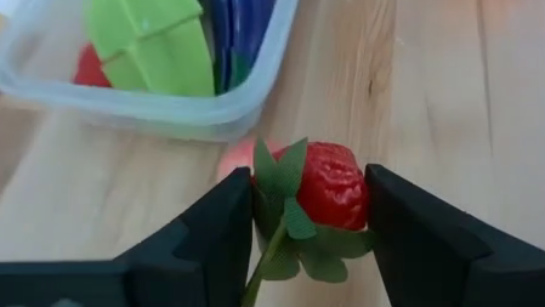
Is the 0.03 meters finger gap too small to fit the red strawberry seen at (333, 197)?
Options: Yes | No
No
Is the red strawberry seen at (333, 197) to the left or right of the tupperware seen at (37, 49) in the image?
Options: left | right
right
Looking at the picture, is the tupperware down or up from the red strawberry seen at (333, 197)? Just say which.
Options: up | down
up
